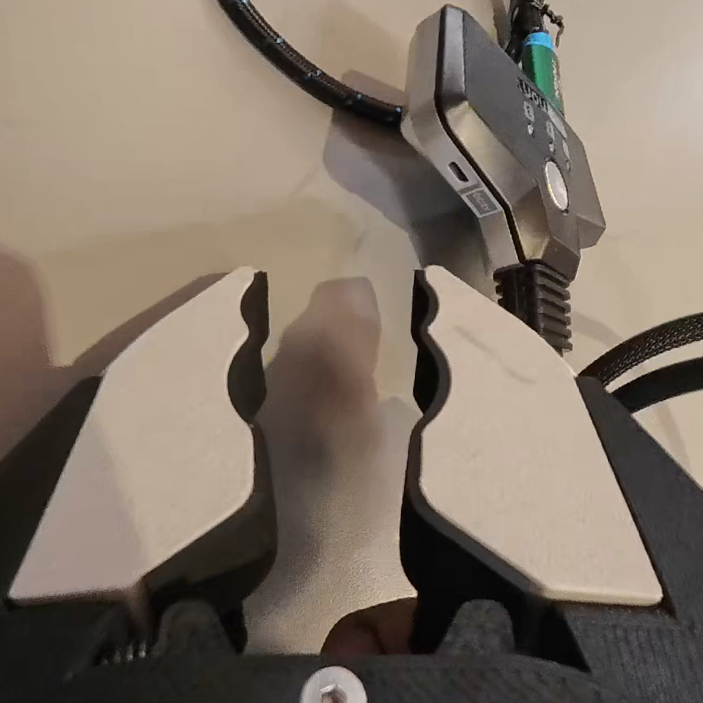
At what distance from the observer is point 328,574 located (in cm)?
15.0

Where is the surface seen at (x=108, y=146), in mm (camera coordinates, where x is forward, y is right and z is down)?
(139, -62, -53)

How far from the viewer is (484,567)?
6.8 cm

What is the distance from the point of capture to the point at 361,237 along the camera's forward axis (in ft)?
0.56

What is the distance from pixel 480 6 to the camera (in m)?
0.21

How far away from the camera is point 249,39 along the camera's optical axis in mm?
160

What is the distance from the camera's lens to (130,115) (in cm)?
14.3

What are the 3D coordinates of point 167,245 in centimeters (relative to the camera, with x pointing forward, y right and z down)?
(14.3, -4.8, -2.8)

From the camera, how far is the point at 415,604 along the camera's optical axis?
15.5cm

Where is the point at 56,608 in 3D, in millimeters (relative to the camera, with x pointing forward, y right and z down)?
(63, -32, 27)

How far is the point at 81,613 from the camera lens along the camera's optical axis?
0.06 metres

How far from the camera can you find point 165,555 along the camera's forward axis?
67 mm
